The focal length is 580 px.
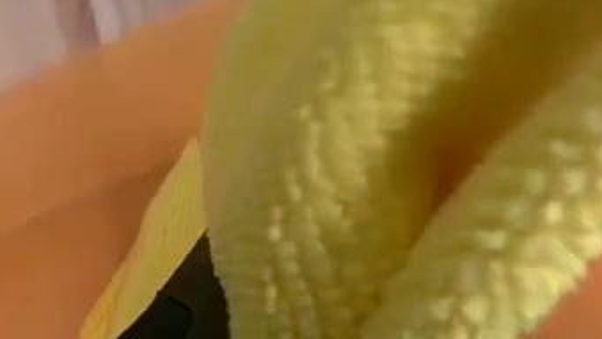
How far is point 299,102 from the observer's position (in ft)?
0.208

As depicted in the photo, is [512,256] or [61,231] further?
[61,231]

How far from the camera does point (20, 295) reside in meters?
0.188

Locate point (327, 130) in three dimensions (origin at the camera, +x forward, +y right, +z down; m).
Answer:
(0.063, 0.003, -0.004)

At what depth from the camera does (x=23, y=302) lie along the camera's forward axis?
18.8cm

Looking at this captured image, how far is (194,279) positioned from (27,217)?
0.471 ft

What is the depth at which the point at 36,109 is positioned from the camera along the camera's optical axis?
208mm

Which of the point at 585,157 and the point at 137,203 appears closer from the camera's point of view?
the point at 585,157

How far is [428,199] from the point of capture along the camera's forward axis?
70 millimetres

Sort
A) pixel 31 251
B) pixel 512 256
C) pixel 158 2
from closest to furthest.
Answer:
pixel 512 256 → pixel 31 251 → pixel 158 2

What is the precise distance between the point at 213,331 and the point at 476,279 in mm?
29

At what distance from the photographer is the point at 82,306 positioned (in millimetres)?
187

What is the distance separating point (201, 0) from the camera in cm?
21.6

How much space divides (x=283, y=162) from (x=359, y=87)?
1.1 centimetres

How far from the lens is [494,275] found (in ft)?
0.185

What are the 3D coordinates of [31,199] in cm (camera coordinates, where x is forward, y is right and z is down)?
(19.7, -9.7, 1.1)

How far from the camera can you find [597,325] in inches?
7.07

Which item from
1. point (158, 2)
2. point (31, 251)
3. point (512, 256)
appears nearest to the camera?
point (512, 256)

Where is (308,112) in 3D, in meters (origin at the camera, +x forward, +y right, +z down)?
(0.063, 0.001, -0.006)

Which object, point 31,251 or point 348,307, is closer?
point 348,307

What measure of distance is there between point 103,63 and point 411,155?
174 mm
